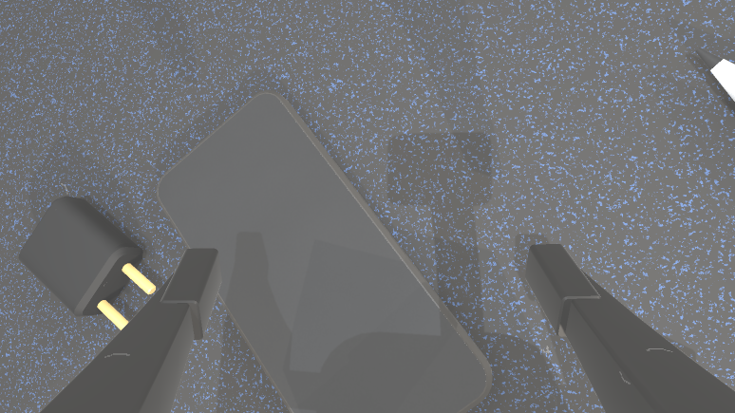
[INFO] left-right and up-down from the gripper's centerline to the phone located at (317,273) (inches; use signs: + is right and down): -1, +1
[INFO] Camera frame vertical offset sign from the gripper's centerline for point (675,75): up
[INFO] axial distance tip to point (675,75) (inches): 2
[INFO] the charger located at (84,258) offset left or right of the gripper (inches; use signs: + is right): -5
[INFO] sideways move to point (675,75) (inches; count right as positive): +4
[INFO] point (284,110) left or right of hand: left
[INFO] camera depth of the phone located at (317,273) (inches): 8
